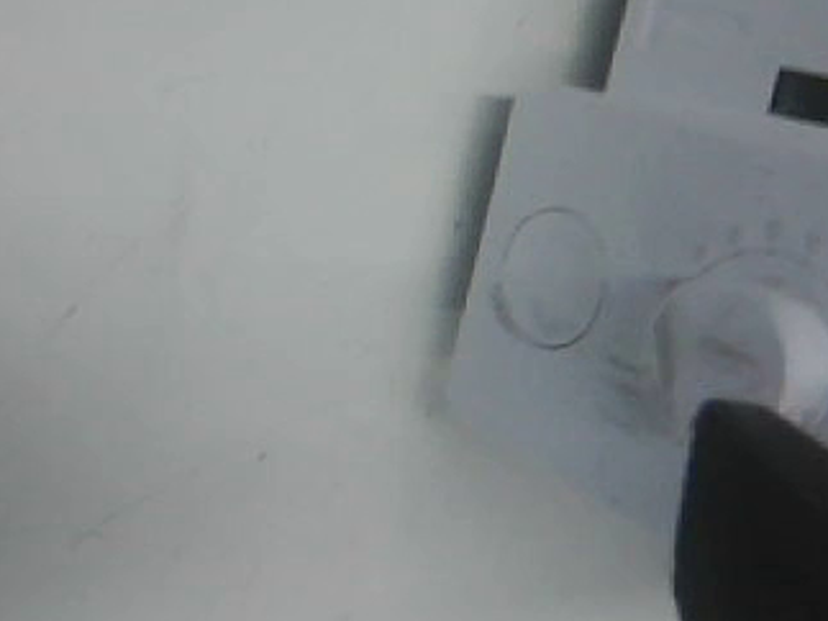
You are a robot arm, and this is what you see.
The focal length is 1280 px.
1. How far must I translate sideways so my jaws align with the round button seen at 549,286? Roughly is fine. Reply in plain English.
Roughly 68 mm to the right for the round button seen at 549,286.
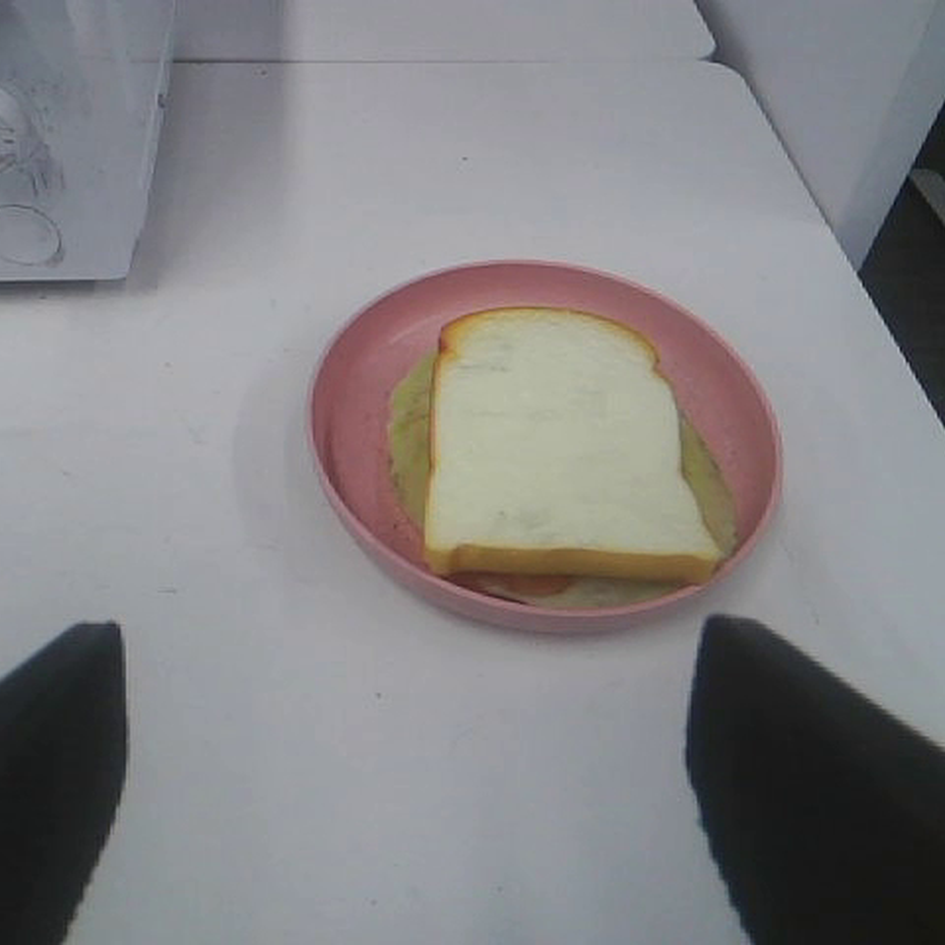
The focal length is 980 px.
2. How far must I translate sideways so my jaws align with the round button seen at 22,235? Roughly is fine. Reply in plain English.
Roughly 179 mm to the left for the round button seen at 22,235.
